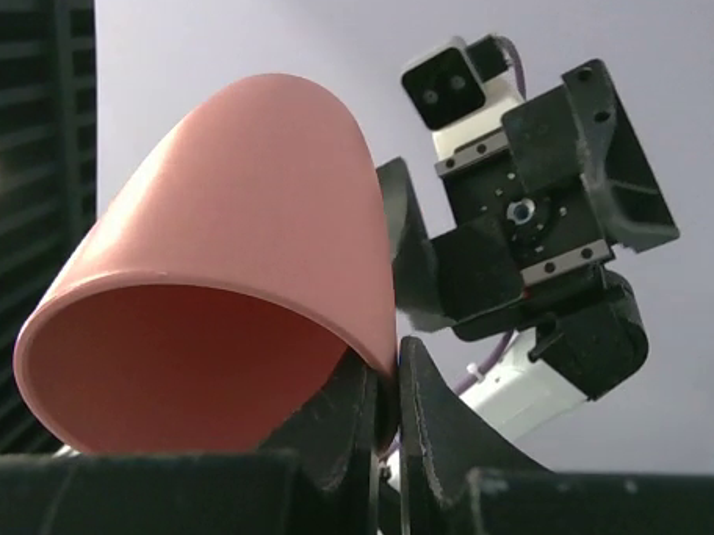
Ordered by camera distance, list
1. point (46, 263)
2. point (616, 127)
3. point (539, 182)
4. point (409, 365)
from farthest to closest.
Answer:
1. point (46, 263)
2. point (539, 182)
3. point (616, 127)
4. point (409, 365)

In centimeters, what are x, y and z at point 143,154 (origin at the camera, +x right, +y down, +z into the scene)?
(-27.8, -14.8, 82.2)

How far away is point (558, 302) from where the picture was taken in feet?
1.342

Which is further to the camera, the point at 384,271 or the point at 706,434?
the point at 706,434

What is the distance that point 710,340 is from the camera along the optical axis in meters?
0.727

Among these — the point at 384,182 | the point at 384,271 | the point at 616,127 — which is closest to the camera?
the point at 384,271

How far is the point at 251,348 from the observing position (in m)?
0.183

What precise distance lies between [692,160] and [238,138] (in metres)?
0.647

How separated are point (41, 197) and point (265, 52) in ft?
6.857

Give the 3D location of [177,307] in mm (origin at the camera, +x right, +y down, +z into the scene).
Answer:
(-50, 11, 177)

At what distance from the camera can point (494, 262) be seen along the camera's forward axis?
325 mm

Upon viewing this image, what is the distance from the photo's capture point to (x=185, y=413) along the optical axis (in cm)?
16.7

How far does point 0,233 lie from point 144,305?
2.481 m

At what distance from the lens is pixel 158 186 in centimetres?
13.2

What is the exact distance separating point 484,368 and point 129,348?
1.158 feet

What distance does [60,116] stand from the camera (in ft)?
8.053

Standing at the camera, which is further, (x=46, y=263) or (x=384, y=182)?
(x=46, y=263)

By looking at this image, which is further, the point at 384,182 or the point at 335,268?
the point at 384,182

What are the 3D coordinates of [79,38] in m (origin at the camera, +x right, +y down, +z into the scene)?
(-1.067, -0.883, 2.430)

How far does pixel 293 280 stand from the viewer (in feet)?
0.377

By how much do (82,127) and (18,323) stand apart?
82.8 cm

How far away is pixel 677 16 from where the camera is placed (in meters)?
0.601

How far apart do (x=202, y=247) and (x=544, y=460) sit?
0.848 metres
